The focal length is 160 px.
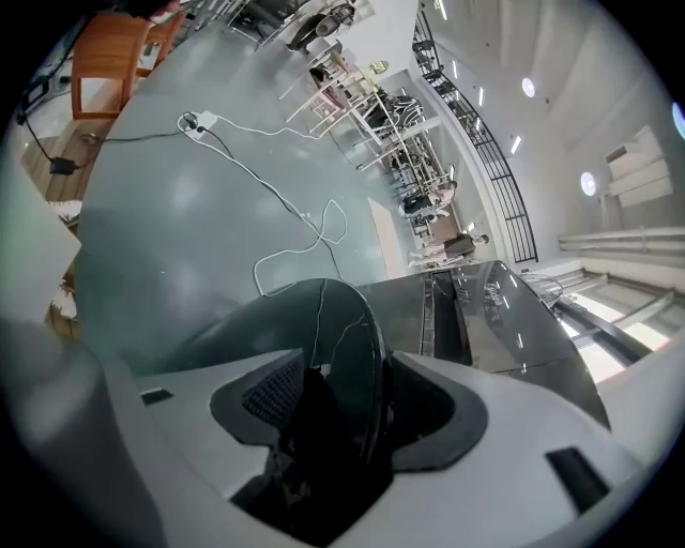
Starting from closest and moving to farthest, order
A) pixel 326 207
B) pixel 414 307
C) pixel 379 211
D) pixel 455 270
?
pixel 414 307
pixel 455 270
pixel 326 207
pixel 379 211

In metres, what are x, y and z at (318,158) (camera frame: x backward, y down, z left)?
(-1.360, -1.108, 0.255)

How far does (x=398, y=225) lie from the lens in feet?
11.352

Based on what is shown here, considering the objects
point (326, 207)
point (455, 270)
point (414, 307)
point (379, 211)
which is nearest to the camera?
point (414, 307)

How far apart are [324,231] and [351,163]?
1.481 meters

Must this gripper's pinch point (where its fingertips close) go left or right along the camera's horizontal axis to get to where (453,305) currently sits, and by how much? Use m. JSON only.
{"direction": "right", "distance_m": 0.142}

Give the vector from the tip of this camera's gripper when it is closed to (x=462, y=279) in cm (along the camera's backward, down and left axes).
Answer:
(-10.7, -4.4, -18.6)

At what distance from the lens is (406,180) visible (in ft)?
13.069

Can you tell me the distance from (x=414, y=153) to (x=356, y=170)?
3976 mm

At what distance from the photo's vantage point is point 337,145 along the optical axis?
71.15 inches

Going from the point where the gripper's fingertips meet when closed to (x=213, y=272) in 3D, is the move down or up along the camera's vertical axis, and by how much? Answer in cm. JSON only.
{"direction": "up", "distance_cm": 5.8}

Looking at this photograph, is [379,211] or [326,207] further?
[379,211]

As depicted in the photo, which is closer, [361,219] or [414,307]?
[414,307]

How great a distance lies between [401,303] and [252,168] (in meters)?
1.051

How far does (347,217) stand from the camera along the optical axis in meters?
1.564

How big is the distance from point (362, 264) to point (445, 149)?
602.2 centimetres

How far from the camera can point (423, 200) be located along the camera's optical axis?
3578 mm

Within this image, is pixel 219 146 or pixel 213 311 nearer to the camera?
pixel 213 311

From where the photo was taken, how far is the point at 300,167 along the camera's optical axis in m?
1.127

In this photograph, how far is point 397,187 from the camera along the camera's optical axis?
4.103 metres

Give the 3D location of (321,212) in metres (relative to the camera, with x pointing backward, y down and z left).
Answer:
(-1.238, -0.489, 0.186)

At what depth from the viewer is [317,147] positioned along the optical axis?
1.392 metres

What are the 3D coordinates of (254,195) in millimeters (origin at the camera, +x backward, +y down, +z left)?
(-767, -429, 496)

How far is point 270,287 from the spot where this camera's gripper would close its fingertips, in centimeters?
75.4

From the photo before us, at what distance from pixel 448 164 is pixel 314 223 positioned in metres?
6.253

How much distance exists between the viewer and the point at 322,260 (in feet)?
3.729

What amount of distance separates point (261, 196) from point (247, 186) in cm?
9.4
